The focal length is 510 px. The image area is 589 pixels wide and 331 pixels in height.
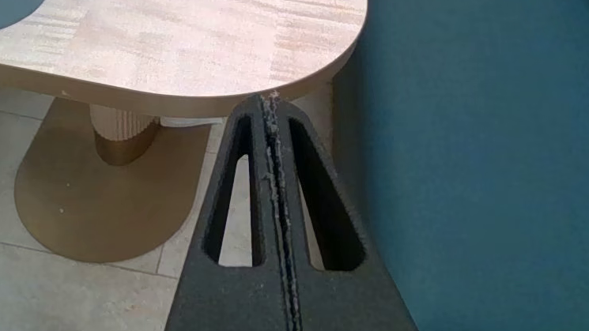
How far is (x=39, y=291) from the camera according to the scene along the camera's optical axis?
93.0cm

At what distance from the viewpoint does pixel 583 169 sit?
819 mm

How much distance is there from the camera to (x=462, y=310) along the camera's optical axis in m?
0.633

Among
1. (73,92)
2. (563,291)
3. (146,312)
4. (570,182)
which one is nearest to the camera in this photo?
(73,92)

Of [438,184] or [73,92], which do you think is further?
[438,184]

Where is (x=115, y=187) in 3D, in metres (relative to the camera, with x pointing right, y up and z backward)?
(-0.405, -0.051, -1.102)

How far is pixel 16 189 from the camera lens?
103.9 centimetres

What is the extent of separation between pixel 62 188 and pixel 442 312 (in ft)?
2.692

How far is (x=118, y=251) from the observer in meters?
1.020

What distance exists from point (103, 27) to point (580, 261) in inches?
25.90

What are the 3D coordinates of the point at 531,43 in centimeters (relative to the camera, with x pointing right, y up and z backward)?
(42.9, 22.7, -99.6)

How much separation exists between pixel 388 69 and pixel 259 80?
56.8 centimetres

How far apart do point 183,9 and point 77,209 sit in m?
0.823

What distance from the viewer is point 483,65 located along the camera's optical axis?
3.016ft

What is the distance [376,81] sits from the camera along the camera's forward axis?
2.782 feet

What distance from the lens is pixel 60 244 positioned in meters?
0.994

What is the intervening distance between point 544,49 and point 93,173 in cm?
94.5

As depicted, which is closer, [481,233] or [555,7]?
[481,233]

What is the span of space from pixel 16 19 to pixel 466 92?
2.358 ft

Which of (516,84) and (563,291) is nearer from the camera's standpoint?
(563,291)

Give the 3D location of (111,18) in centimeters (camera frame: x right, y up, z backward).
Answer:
(-12.6, 10.1, -33.2)

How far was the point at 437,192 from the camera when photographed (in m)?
0.725

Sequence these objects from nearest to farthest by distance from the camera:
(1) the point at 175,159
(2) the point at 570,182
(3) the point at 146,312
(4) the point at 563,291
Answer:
(4) the point at 563,291
(2) the point at 570,182
(3) the point at 146,312
(1) the point at 175,159
